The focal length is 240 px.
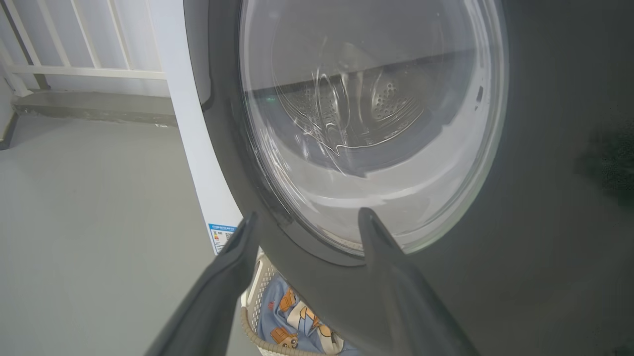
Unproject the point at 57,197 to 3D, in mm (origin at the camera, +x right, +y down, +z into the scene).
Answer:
(-783, 71, 712)

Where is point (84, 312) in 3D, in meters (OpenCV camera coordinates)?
(-0.467, 0.282, 0.472)

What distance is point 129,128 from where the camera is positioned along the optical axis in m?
1.054

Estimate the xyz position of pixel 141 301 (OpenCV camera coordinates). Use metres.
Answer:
(-0.365, 0.269, 0.504)

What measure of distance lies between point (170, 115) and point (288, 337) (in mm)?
994

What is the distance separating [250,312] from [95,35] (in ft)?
4.053

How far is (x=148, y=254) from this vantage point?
0.593 meters

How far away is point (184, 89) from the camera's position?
369 mm

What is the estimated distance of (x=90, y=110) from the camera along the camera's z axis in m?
1.036

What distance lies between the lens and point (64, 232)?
619mm

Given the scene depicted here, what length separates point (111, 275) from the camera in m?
0.543

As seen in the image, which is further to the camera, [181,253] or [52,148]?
[52,148]

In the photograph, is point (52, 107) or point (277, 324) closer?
point (277, 324)

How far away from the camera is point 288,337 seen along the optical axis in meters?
0.406

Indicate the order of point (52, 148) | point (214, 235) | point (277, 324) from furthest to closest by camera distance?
point (52, 148) → point (214, 235) → point (277, 324)

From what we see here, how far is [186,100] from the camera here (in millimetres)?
378

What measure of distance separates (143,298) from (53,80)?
1.225 meters

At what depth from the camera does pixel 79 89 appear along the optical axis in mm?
1097

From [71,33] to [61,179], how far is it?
0.620m

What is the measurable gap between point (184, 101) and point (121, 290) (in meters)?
0.449

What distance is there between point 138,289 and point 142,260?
7.5cm

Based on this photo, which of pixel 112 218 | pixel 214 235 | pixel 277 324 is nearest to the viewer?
pixel 277 324
